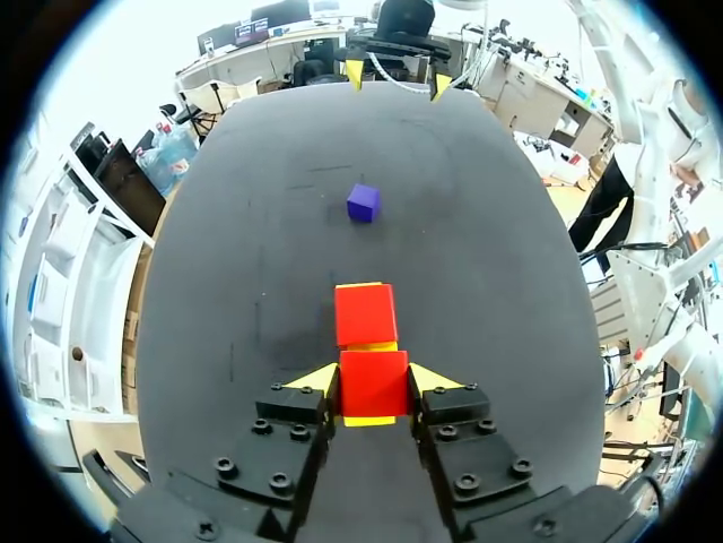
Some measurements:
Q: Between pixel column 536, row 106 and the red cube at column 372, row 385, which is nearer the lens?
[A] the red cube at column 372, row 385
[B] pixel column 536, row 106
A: [A]
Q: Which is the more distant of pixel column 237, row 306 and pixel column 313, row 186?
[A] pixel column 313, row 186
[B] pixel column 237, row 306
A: [A]
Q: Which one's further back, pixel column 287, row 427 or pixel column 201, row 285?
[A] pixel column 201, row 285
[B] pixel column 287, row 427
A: [A]
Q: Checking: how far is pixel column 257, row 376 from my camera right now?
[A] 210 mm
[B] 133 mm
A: [A]
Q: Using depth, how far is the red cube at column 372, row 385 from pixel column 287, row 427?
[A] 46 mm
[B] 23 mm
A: [A]
